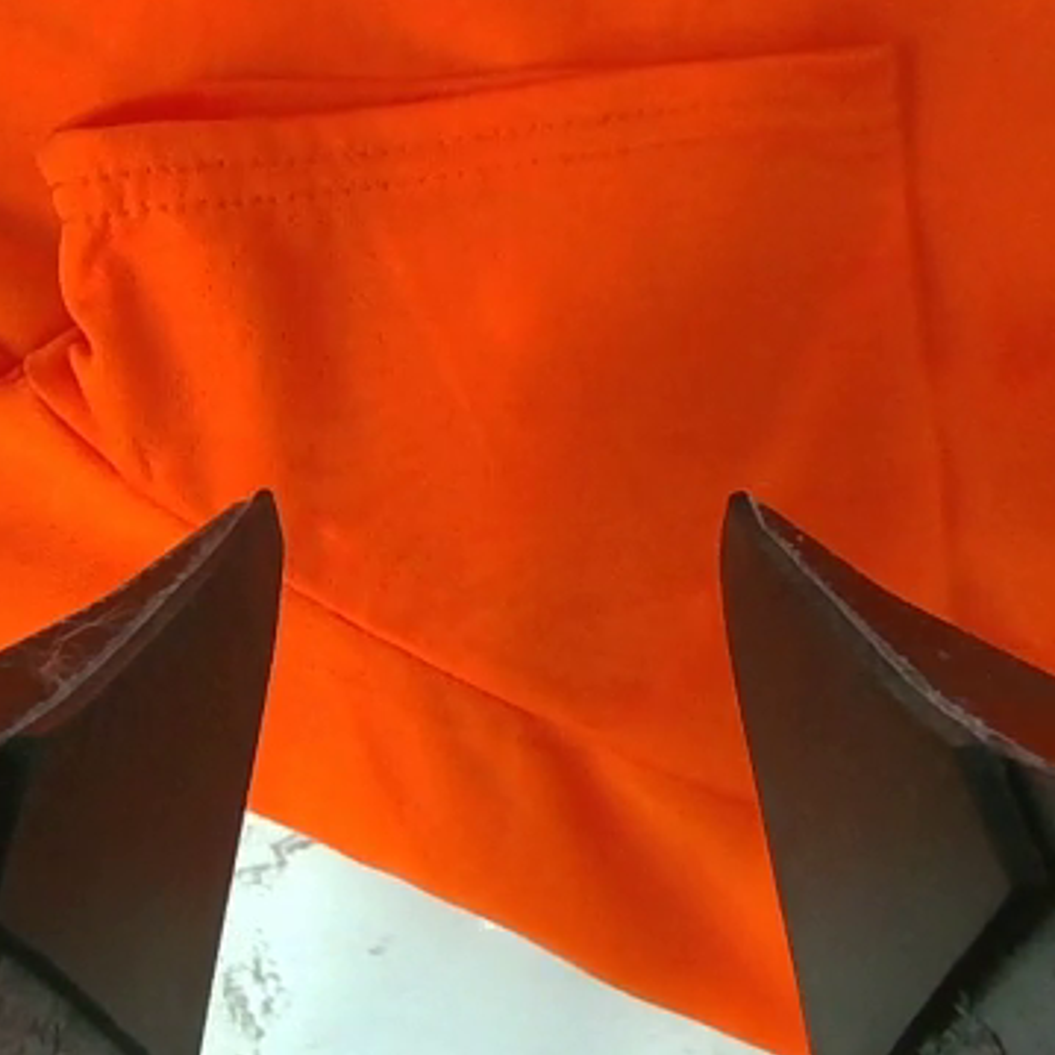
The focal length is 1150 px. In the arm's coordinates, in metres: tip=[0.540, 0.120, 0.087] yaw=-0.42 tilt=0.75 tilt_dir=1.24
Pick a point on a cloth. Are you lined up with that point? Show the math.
Cloth: pixel (148, 89)
Going straight down, the gripper lands at: (527, 446)
Error right in the image: about -0.071 m
Error up in the image: about 0.066 m
Image right, in the arm's axes = (cos(yaw), sin(yaw)) = (cos(-0.42), sin(-0.42)) = (0.913, -0.408)
Image up, in the arm's axes = (-sin(yaw), cos(yaw)) = (0.408, 0.913)
Move = error right * image right + error up * image up = -0.071 * (0.913, -0.408) + 0.066 * (0.408, 0.913) = (-0.038, 0.089) m
Goal = tip + move = (0.540, 0.120) + (-0.038, 0.089) = (0.502, 0.209) m
Distance to move = sqrt((-0.038)^2 + 0.089^2) = 0.097 m
Lined up (within 0.02 m)? 0.097 >= 0.02, so no
